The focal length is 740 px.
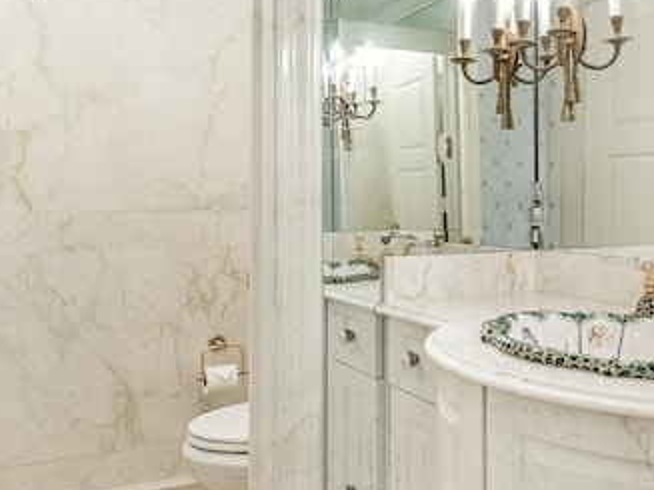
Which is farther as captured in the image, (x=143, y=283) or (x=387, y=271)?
(x=143, y=283)

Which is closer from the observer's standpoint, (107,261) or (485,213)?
(485,213)

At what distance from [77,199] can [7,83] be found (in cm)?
46

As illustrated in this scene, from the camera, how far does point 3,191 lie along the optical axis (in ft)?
8.26

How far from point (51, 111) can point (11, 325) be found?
0.75m

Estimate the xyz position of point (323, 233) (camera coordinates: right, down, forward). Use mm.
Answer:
(-9, -31, 1779)

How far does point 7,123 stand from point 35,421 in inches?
40.6

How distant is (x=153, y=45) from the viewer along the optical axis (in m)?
2.70

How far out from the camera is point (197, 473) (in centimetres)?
230

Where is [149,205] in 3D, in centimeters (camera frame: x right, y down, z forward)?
(-66, -15, 274)

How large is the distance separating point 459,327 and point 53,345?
1.62m

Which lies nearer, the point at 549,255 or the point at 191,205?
the point at 549,255

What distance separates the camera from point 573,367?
49.0 inches

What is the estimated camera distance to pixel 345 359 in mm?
1857

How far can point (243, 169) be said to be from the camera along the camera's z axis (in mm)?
2889

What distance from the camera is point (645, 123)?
194 centimetres

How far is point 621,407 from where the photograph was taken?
1.11 meters

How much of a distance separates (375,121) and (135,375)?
1.40 meters

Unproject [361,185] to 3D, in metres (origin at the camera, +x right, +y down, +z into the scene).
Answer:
(0.09, -0.16, 1.94)

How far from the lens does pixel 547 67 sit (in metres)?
2.10

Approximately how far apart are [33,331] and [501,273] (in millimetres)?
1605
